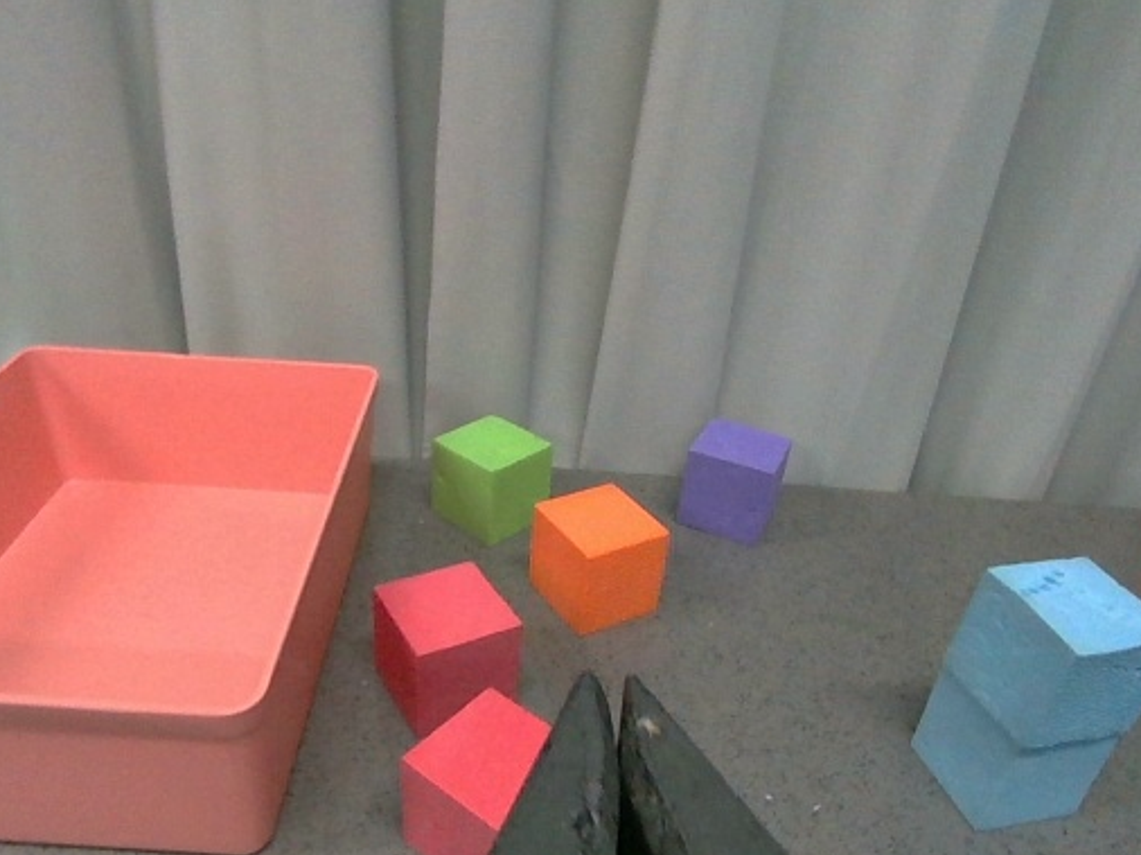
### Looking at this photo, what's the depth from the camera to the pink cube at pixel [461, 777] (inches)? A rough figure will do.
15

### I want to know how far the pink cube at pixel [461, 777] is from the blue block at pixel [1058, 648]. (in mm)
258

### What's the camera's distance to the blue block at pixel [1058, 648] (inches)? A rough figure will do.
15

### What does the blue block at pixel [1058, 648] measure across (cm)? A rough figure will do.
9

